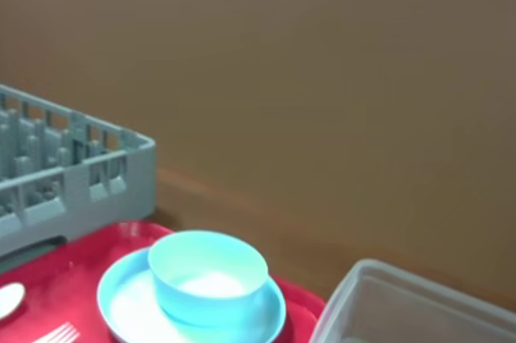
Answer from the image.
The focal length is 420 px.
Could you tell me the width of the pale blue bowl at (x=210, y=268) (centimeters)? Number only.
11.0
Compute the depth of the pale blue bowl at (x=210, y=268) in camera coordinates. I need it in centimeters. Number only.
46.4
